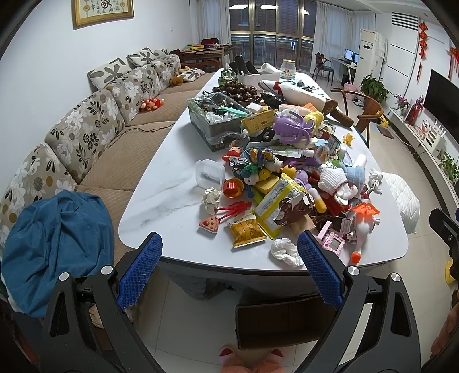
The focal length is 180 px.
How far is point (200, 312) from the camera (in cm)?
80.1
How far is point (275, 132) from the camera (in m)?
0.402
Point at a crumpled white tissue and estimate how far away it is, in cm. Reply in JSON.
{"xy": [285, 252], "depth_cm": 31.2}
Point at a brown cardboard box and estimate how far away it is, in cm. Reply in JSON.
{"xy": [281, 321], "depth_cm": 47.2}
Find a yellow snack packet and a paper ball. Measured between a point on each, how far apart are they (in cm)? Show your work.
Yellow snack packet: at (247, 231), depth ≈ 33.1 cm
Paper ball: at (211, 199), depth ≈ 35.8 cm
Offset across the image ≈ 9.2 cm
Depth offset = 35.8 - 33.1 = 2.7 cm
Total distance = √(offset across the image² + depth offset²) = √(9.2² + 2.7²) = 9.6 cm
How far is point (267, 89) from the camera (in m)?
0.622
